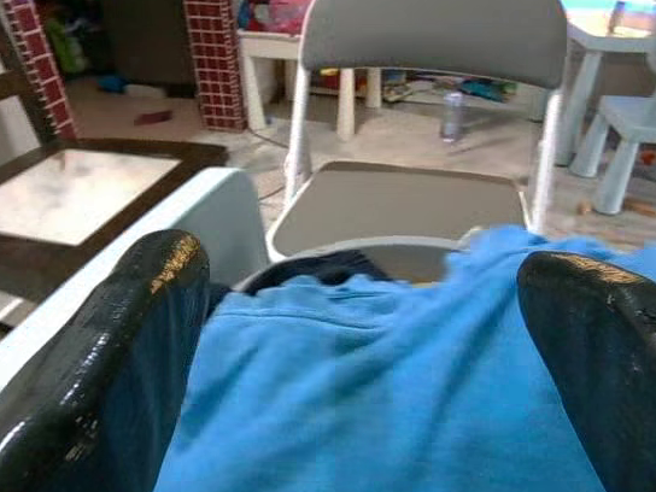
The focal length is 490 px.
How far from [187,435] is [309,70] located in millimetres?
746

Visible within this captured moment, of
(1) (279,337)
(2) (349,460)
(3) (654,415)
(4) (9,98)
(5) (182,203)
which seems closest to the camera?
(3) (654,415)

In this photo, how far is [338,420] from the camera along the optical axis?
17.7cm

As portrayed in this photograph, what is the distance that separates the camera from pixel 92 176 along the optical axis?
0.864m

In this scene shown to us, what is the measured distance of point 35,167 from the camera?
0.902 m

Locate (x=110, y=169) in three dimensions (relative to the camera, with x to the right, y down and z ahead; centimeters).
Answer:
(-39.3, -13.9, 88.1)

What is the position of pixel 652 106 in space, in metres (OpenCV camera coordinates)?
(0.873, -0.374, 1.263)

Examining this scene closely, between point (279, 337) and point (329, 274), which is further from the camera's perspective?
point (329, 274)

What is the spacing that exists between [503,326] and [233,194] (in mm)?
285

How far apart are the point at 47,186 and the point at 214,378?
2.615ft

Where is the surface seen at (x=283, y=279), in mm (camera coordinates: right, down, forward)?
(-24, 18, 273)

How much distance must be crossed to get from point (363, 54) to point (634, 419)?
0.819 metres

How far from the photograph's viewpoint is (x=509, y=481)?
0.148 m

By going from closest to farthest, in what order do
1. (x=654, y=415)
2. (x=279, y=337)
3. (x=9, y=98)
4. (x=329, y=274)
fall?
(x=654, y=415) → (x=279, y=337) → (x=329, y=274) → (x=9, y=98)

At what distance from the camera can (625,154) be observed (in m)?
1.343

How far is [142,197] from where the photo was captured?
0.797 meters

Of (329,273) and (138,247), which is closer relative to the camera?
(138,247)

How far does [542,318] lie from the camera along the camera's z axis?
9.6cm

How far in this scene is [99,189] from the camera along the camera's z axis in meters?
0.828

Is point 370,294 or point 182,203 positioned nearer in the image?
point 370,294

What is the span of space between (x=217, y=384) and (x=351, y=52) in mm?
728

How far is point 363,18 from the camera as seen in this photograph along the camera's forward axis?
2.606 ft

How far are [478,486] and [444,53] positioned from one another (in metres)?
0.756
